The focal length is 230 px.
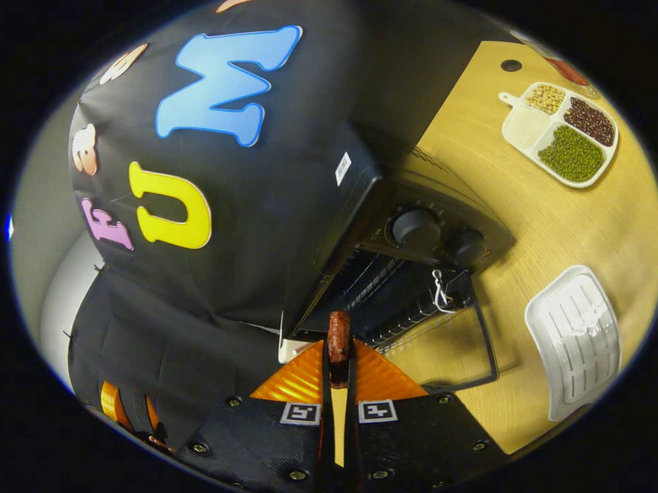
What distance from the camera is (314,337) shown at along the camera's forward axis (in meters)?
0.32

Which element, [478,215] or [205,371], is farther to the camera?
[205,371]

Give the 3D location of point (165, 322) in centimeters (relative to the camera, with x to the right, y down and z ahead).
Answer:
(-74.8, 38.7, 73.6)

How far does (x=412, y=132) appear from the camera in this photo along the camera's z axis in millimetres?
356

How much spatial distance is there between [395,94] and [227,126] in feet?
1.11

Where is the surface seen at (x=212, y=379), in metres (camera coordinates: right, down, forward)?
(-0.600, 0.760, 0.799)

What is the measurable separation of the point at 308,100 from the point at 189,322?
3.487 ft

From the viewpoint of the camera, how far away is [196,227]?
1.808 ft

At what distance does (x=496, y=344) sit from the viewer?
168 mm

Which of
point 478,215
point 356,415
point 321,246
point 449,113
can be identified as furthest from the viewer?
point 449,113

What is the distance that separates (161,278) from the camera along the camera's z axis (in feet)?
2.28

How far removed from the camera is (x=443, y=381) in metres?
0.21

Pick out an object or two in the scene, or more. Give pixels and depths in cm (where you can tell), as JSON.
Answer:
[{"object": "black electric oven", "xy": [415, 225], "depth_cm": 14.5}, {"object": "table", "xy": [552, 225]}, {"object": "reddish-brown sausage", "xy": [338, 332], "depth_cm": 12.4}, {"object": "empty white ribbed tray", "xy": [574, 339]}]

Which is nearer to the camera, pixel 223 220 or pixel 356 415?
pixel 356 415

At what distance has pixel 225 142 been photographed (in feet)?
1.25

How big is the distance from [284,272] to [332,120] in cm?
52.1

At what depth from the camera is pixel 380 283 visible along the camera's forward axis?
397mm

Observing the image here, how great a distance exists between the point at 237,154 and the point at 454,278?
47.1 centimetres
